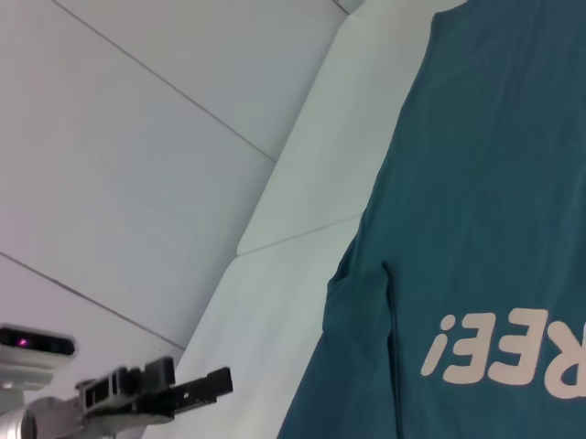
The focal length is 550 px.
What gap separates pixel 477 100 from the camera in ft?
1.85

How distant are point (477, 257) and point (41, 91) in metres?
0.73

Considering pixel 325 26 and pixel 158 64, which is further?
pixel 325 26

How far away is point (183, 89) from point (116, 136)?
152 mm

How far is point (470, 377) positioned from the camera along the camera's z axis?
380 mm

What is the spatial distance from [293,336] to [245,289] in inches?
8.33

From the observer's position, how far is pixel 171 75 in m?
0.98

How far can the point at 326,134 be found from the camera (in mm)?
902

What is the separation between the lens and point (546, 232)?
395mm

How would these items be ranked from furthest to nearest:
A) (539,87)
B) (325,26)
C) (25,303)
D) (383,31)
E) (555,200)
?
1. (325,26)
2. (383,31)
3. (25,303)
4. (539,87)
5. (555,200)

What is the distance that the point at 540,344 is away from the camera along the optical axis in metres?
0.35

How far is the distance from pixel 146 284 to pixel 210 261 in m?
0.12

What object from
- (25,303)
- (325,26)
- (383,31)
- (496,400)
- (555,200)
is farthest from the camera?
(325,26)

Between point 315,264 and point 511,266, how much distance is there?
0.30m

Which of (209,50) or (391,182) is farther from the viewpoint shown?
(209,50)

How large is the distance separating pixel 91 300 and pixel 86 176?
197 millimetres

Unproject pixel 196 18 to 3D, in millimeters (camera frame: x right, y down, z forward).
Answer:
(-186, -371, 1019)

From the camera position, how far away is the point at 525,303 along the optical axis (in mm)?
377

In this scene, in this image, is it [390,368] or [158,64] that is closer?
[390,368]

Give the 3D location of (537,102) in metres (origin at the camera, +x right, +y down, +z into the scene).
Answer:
(0.207, -0.103, 0.485)

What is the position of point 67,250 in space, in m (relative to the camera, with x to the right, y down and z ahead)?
(-0.355, 0.043, 0.859)

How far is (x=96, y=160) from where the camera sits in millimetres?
900

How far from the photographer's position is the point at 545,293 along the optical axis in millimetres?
367
